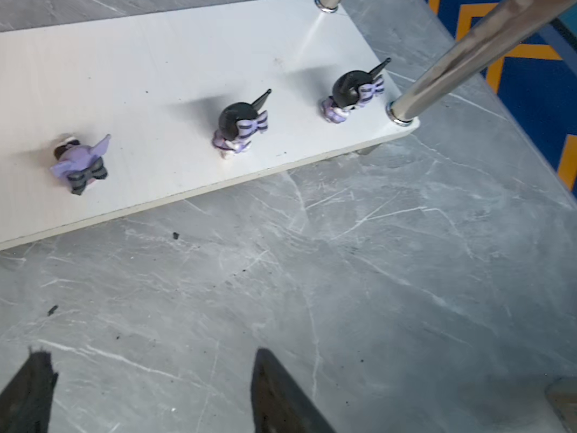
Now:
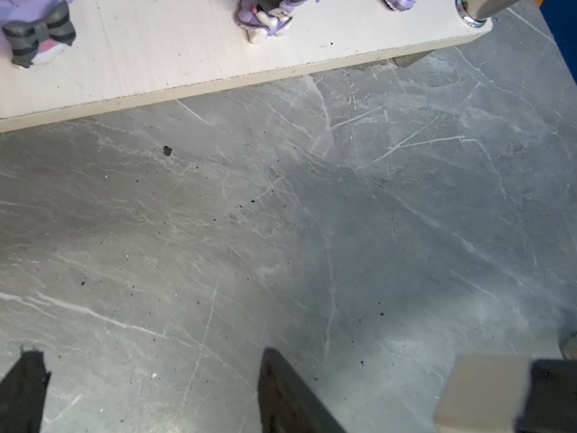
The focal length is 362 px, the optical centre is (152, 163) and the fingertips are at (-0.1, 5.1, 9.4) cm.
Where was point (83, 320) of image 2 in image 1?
[119, 365]
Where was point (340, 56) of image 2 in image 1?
[292, 160]
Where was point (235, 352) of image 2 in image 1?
[236, 392]
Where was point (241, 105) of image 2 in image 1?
[230, 197]
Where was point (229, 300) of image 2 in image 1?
[229, 349]
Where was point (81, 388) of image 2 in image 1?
[119, 418]
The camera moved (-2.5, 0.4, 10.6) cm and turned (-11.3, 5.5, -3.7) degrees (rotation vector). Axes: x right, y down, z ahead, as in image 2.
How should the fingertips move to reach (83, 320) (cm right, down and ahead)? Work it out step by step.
Same point in image 1: (119, 365)
Lens distortion: small, but non-square pixels can throw off triangulation
Depth ≈ 22.5 cm
Right of the camera ≈ -4.2 cm
Down from the camera ≈ 9.1 cm
Offset = (right, down, depth) - fingertips = (-4.2, 9.1, 22.5) - (-0.1, 5.1, 9.4) = (-4.1, 4.0, 13.1) cm
Between the fingers? no
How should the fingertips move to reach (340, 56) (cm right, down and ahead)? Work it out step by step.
Same point in image 1: (292, 160)
Lens distortion: small
With the camera's turn undone = (292, 160) rotated by (11.3, -5.5, 3.7) degrees = (258, 97)
Disparity in x = 258 - 340 = -82 px
Pixels from centre = 258 - 152 = 106 px
Depth = (focal length * move right - pixels from centre * move ahead) / disparity = (362 * (-2.5) - 106 * 10.6) / (-82) = (-905 - 1123.6) / (-82) = -2028.6 / (-82) = 24.7 cm
Right of the camera ≈ 13.0 cm
Down from the camera ≈ -6.8 cm
Offset = (right, down, depth) - fingertips = (13.0, -6.8, 24.7) - (-0.1, 5.1, 9.4) = (13.1, -11.9, 15.3) cm
Between the fingers? no
